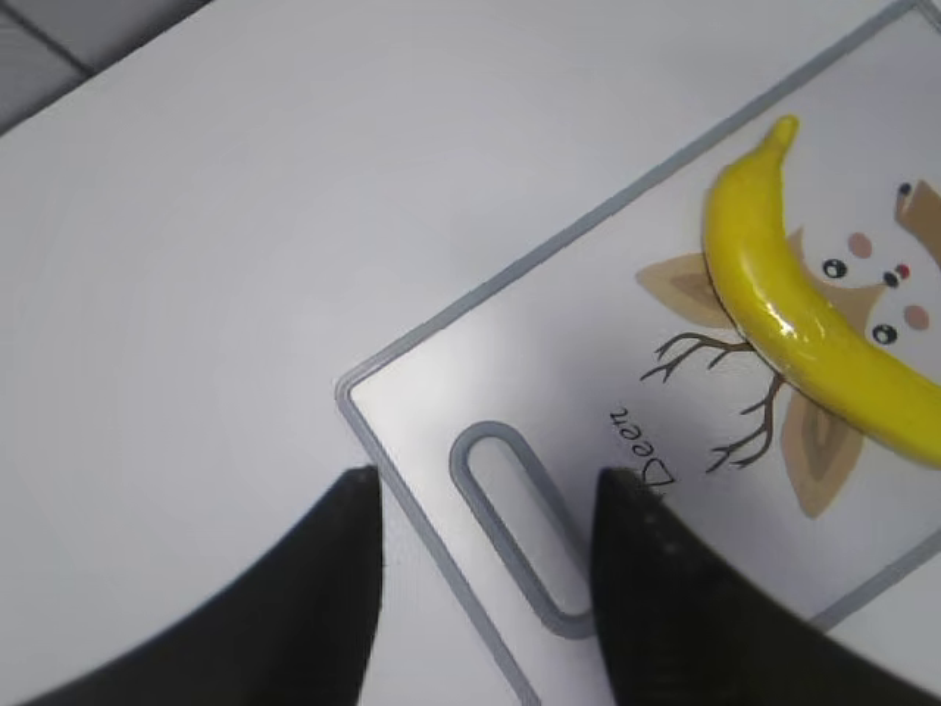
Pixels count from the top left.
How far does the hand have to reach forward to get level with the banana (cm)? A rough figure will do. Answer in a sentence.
In the gripper's forward direction, the gap from the tips to the banana measures 21cm.
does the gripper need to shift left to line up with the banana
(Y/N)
N
